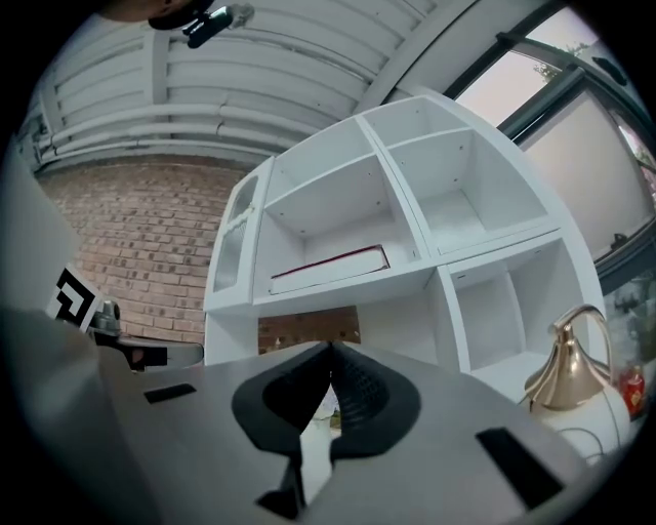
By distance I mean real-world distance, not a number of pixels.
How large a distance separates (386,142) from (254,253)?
0.729 m

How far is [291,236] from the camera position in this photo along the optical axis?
2.071 feet

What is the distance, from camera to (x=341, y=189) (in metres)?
0.470

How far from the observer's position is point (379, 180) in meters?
0.443

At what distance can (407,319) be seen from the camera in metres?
0.764

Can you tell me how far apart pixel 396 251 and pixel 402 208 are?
0.809 feet

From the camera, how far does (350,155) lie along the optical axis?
0.643 meters

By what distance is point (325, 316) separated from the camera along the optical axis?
969mm

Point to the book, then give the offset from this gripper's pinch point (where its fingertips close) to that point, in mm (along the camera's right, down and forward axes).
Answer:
[331,270], offset (9, -39, 200)

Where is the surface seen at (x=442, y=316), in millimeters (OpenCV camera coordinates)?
(201, 96, 237)

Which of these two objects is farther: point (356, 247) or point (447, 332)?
point (356, 247)

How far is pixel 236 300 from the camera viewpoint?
39.0 cm

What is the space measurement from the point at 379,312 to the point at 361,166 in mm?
821

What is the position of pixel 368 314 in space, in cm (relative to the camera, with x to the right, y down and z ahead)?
(25.5, 34.7, 100.4)

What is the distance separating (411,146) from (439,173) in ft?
0.531

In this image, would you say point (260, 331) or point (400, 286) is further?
point (260, 331)

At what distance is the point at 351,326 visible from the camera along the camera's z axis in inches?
40.16

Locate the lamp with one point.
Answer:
(576,374)

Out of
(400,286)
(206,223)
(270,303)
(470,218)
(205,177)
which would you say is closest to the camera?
(400,286)
